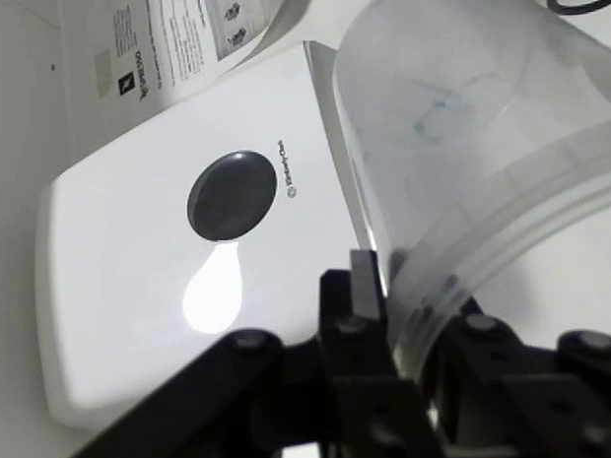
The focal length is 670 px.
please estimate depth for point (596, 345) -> 0.123 m
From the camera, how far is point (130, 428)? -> 0.098 m
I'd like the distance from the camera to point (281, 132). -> 0.515 m
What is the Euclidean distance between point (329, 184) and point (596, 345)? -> 0.365 m
